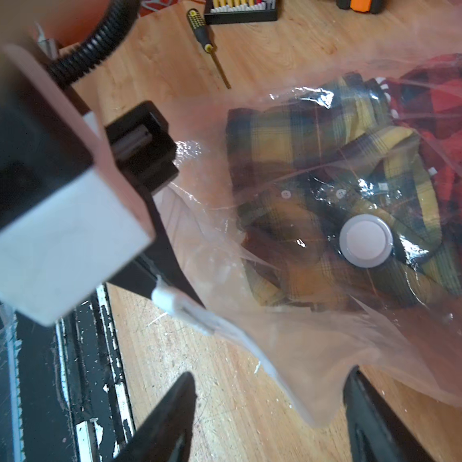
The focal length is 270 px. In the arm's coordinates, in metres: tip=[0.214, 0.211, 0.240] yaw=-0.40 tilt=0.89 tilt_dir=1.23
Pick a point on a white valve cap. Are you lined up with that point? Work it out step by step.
White valve cap: at (365, 243)
Spot straight below the gripper: (283, 373)
Gap right in the image ≈ 0.099 m
Gap up in the image ≈ 0.133 m
Image right, in the arm's axes = (cos(yaw), sin(yaw)) = (cos(-0.40), sin(-0.40)) = (0.921, -0.389)
Image up, in the arm's axes = (-sin(yaw), cos(yaw)) = (0.389, 0.921)
Move = gap right * image right + gap up * image up = 0.099 * (0.921, -0.389) + 0.133 * (0.389, 0.921) = (0.143, 0.084) m
Target = tip + move = (0.214, 0.211) + (0.143, 0.084) = (0.357, 0.295) m
Length of the move = sqrt(0.143^2 + 0.084^2) = 0.166 m
Lined up (within 0.02 m)? 0.166 >= 0.02, so no
